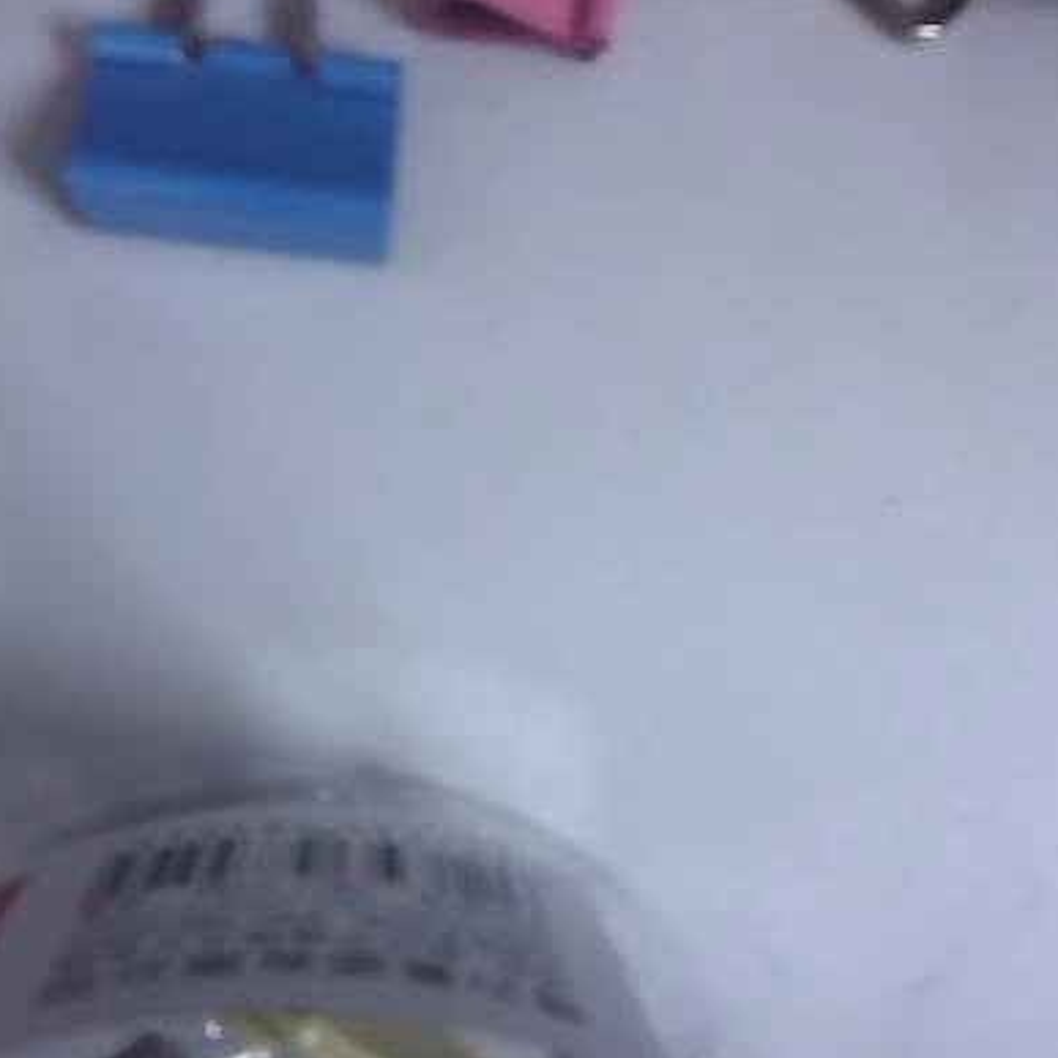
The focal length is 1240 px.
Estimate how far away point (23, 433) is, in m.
0.11
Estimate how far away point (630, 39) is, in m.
0.11
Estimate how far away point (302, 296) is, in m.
0.11
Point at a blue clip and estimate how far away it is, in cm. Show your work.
Position in the image: (231, 143)
Edge pixels: (92, 56), (399, 90)
Size in the image = sqrt((399 - 92)^2 + (90 - 56)^2) = 309 px
True size: about 2.4 cm
Depth = focal length * true size / size in the image = 1240 * 2.4 / 309 = 9.6 cm
